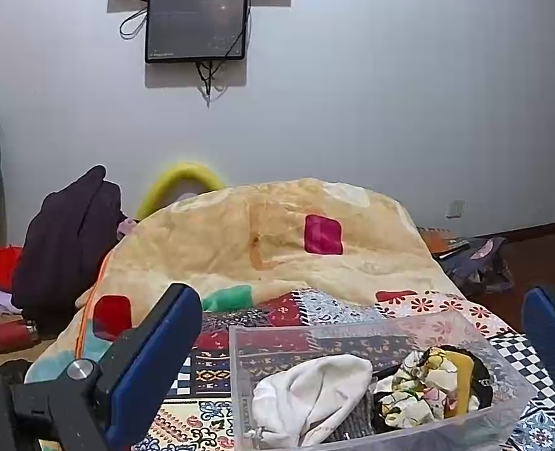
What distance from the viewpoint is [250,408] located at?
0.307 m

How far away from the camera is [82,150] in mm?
1479

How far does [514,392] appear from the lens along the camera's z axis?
288mm

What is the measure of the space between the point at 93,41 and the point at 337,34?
1.020m

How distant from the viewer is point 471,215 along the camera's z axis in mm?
1865

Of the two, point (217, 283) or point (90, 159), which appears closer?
point (217, 283)

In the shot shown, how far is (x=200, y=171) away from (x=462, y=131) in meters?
1.226

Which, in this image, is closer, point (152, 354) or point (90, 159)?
point (152, 354)

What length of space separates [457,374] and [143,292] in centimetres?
57.1

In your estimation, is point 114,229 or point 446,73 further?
point 446,73

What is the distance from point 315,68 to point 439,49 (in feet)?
1.951

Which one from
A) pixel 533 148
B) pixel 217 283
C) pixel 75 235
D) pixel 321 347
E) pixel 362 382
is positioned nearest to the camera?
pixel 362 382

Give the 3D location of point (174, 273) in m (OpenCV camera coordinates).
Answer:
(-0.210, 0.099, 0.766)

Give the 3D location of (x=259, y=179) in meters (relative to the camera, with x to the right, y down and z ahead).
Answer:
(-0.077, -0.192, 1.634)

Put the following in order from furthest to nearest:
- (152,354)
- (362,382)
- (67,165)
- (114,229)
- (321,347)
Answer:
1. (67,165)
2. (114,229)
3. (321,347)
4. (362,382)
5. (152,354)

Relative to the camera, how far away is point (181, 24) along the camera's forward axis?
128.9cm

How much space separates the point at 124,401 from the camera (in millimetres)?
78

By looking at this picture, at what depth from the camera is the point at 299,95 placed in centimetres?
152.2

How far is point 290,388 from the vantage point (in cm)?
31.0

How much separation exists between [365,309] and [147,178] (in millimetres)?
1206

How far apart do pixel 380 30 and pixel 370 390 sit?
4.966 feet

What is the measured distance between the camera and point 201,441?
1.075 ft

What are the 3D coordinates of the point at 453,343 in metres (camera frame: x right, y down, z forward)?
(0.197, 0.143, 0.405)
